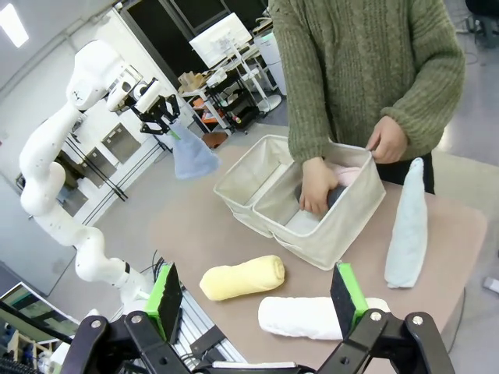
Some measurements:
* **grip width for the yellow roll located at (260, 274):** 7.8 cm
* **viewer distance to the yellow roll located at (260, 274):** 66.8 cm
* **camera range to the white roll located at (295, 317):** 53.9 cm
